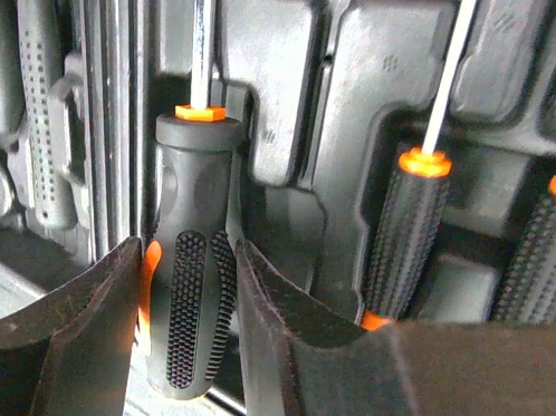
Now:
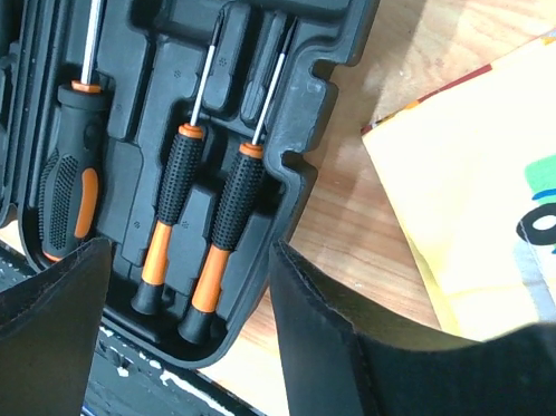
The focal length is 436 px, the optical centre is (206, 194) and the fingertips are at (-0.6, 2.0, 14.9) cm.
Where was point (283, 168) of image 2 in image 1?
out of view
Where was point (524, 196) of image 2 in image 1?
out of view
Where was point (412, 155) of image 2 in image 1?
out of view
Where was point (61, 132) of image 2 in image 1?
[168, 189]
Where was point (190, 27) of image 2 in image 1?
out of view
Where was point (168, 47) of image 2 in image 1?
[359, 15]
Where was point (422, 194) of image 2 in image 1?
out of view
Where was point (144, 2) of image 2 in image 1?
out of view
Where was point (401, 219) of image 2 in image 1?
out of view
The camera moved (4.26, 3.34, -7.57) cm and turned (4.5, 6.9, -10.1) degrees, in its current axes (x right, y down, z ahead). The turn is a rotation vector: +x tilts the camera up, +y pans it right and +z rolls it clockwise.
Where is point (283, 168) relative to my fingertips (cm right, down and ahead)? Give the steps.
In image 1: out of view, so can't triangulate
Depth ≈ 14.3 cm
Right of the camera = (x - centre x) × depth / focal length = (283 - 206) × 14.3 / 436 = 2.5 cm
Down from the camera = (y - centre y) × depth / focal length = (168 - 194) × 14.3 / 436 = -0.9 cm
From the fingertips = (right, down, depth) - fingertips = (2.5, -0.9, 14.3) - (-0.6, 2.0, 14.9) = (3.1, -2.9, -0.6) cm
Would the fingertips close on that exact spot? no
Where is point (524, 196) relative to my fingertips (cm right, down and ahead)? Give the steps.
In image 1: out of view, so can't triangulate
Depth ≈ 14.0 cm
Right of the camera = (x - centre x) × depth / focal length = (524 - 206) × 14.0 / 436 = 10.2 cm
Down from the camera = (y - centre y) × depth / focal length = (196 - 194) × 14.0 / 436 = 0.1 cm
From the fingertips = (right, down, depth) - fingertips = (10.2, 0.1, 14.0) - (-0.6, 2.0, 14.9) = (10.8, -1.9, -0.9) cm
Would the fingertips close on that exact spot? no
